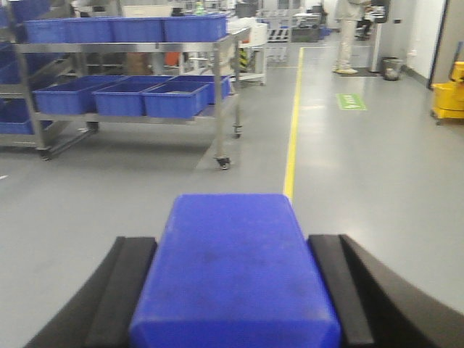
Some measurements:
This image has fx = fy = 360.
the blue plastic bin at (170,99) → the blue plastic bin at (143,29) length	46.3 centimeters
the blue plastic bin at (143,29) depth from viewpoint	226.2 centimeters
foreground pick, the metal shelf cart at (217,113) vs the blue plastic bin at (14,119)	the metal shelf cart
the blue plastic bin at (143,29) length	33.5 centimeters
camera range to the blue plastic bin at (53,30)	241.2 centimeters
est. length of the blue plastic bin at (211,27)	40.5 centimeters
